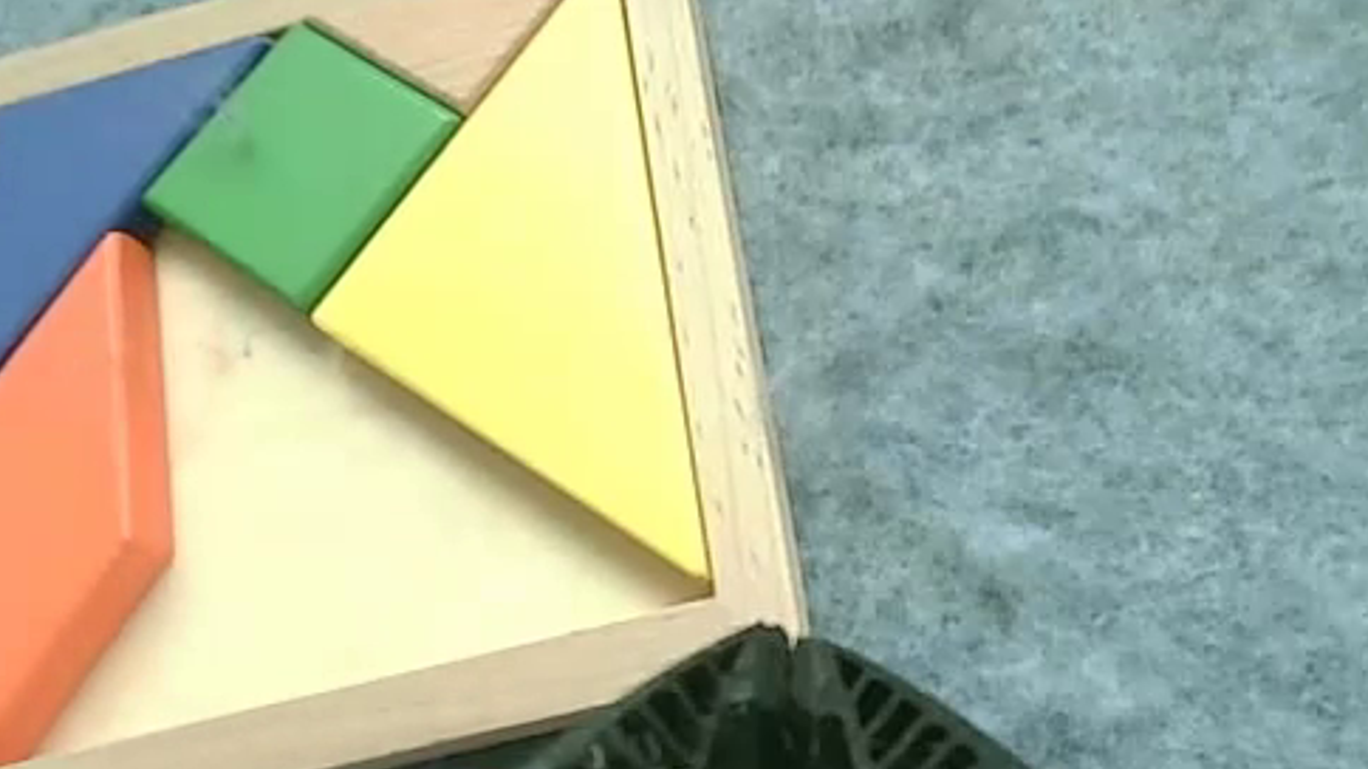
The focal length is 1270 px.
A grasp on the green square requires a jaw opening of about 3 centimetres.
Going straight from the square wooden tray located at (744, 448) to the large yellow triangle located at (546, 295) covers 4 centimetres.
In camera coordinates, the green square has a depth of 18 centimetres.
